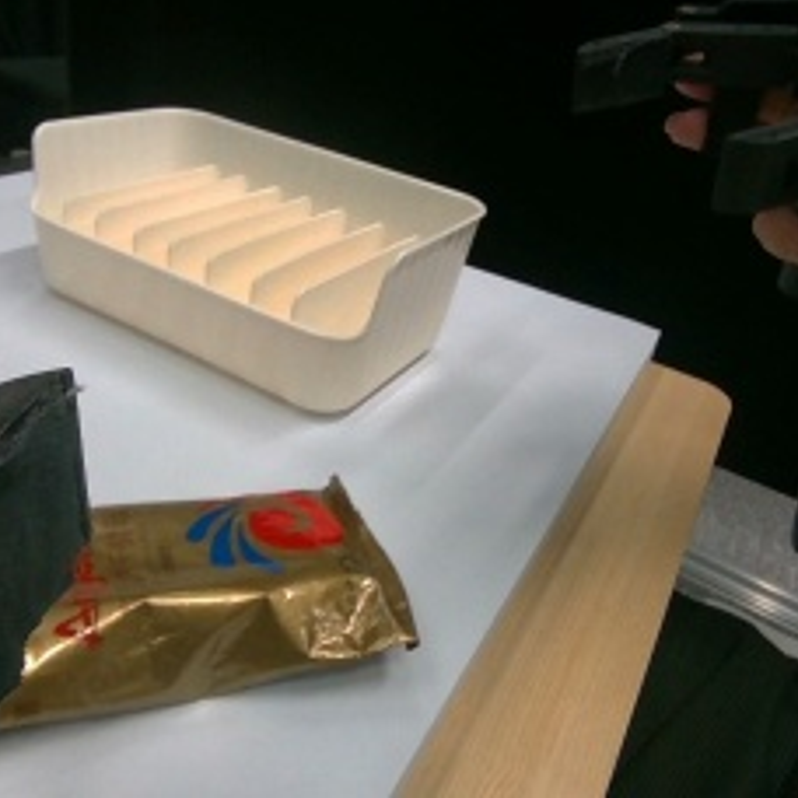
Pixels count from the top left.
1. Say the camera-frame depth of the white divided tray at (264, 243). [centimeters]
roughly 40.9 cm
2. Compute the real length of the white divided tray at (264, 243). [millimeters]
roughly 246 mm
